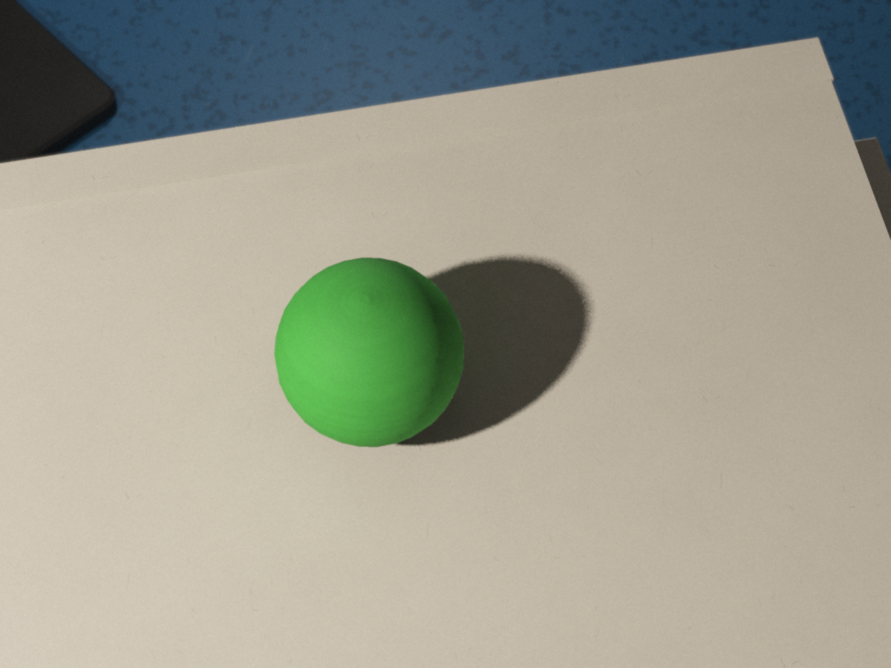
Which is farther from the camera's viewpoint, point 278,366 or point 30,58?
point 30,58

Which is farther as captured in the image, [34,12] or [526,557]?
[34,12]

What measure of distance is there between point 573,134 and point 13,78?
0.649 m

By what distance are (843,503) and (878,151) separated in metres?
0.109

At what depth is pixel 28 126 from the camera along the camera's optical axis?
104.9 cm

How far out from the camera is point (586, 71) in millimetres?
1076

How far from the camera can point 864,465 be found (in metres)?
0.428

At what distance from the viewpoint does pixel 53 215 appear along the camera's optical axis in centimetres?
47.0

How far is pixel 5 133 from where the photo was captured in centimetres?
104.7

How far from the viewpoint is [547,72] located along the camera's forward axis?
1.077 m

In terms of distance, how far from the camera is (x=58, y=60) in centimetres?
107.4

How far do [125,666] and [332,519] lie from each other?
0.052 m

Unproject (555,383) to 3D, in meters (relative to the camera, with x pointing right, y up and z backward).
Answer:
(0.024, -0.011, -0.441)

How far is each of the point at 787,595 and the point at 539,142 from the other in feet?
0.421

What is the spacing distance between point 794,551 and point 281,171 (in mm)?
150

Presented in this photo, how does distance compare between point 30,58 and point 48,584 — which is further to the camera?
point 30,58

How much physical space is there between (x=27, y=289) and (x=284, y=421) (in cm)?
7.0

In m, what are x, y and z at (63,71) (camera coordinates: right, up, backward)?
(-0.203, 0.140, -1.069)

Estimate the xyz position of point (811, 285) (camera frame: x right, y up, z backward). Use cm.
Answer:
(8.3, 1.1, -45.4)

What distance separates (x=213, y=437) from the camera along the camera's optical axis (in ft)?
1.429

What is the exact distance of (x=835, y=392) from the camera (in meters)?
0.438
